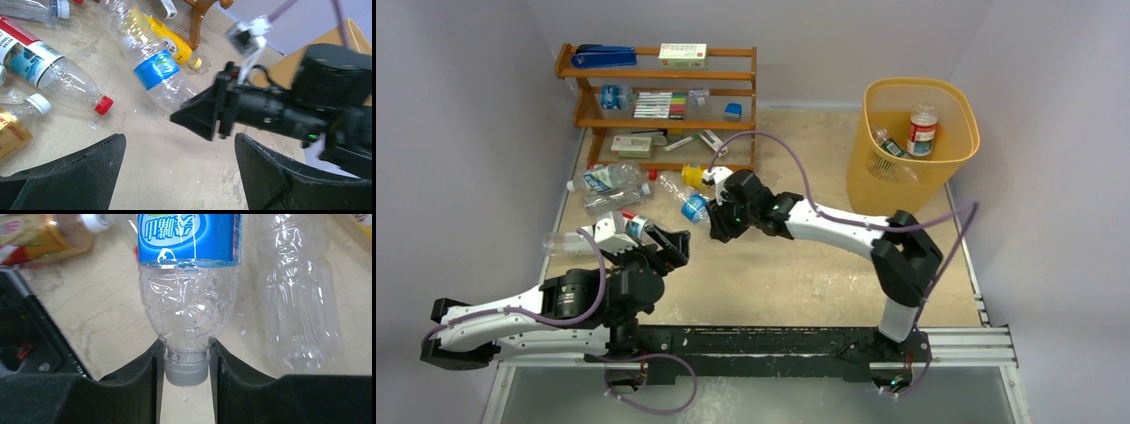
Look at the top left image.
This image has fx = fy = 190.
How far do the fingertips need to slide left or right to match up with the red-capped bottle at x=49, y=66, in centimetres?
Left by 19.3 centimetres
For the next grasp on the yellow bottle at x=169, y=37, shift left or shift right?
Left
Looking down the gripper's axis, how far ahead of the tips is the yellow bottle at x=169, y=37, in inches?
12.6 inches
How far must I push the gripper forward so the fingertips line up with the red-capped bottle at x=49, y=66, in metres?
0.141 metres
